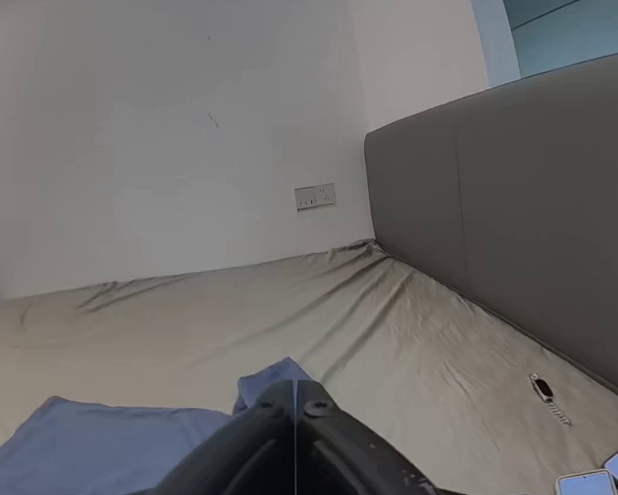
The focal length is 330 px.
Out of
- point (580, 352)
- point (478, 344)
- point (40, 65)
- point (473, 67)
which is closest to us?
point (580, 352)

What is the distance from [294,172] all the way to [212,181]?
0.363m

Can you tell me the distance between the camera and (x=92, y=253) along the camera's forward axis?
1.354 m

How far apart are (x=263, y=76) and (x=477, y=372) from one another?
1.363m

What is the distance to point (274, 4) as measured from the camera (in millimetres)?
1264

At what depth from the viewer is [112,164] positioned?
1.294 m

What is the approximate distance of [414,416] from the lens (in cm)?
45.7

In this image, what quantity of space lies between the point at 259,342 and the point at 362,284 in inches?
16.38

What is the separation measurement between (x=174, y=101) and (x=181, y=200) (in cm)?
44.5

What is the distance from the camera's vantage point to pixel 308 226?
1.493 m

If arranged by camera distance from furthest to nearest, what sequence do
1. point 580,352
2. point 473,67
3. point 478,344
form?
point 473,67 → point 478,344 → point 580,352

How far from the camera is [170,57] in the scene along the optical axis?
4.078ft

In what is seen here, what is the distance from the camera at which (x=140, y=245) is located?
54.59 inches

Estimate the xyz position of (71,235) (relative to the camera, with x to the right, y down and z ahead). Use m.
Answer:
(-1.132, -0.050, 1.318)

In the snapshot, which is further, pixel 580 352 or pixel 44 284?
pixel 44 284

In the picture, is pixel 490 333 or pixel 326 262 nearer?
pixel 490 333

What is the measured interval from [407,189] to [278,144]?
24.68 inches

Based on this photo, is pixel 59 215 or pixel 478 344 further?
pixel 59 215

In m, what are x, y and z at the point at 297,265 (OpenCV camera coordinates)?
(-0.049, 0.073, 1.367)

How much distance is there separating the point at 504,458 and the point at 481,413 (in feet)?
0.313

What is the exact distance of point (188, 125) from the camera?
132.2 cm

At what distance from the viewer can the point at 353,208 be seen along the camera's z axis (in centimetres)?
150.8

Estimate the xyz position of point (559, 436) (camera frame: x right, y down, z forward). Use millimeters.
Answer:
(352, 265, 328)
